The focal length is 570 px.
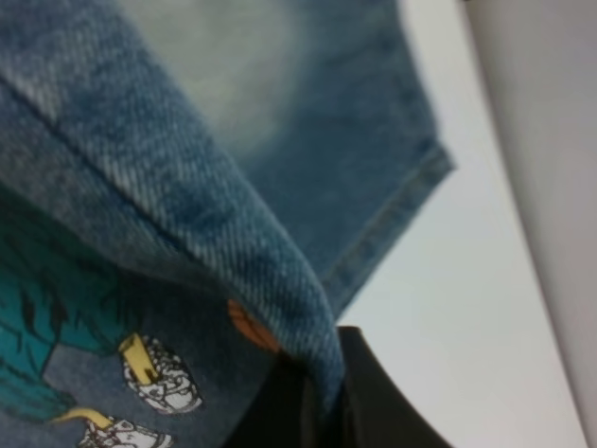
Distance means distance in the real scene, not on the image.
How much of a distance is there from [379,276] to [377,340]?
0.111ft

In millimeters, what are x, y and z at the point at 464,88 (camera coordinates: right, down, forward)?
(96, -79, 337)

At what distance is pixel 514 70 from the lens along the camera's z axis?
0.339 meters

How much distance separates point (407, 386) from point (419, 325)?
0.035m

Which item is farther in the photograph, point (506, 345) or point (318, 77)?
point (506, 345)

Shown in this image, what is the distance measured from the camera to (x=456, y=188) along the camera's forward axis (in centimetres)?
34.1

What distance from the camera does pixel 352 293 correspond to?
0.946 feet

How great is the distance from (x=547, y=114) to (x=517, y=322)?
143 mm

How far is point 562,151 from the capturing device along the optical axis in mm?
348

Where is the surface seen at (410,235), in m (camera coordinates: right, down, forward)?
(0.061, 0.006, 0.316)

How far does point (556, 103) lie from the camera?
333 millimetres

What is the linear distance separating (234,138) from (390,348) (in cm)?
14.5

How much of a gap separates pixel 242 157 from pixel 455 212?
15.2 cm

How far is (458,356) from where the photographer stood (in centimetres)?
35.3

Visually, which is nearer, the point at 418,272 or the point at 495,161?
the point at 418,272

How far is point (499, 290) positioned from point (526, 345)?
0.186 feet

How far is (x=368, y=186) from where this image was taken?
291mm

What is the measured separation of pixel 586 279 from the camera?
39.1 centimetres

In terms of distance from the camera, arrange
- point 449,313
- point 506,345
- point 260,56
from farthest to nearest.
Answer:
1. point 506,345
2. point 449,313
3. point 260,56

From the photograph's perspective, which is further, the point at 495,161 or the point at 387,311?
the point at 495,161

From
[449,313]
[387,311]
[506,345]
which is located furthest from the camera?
[506,345]

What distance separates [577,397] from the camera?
464 mm

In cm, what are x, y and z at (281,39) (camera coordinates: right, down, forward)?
(-0.7, -8.1, 25.5)
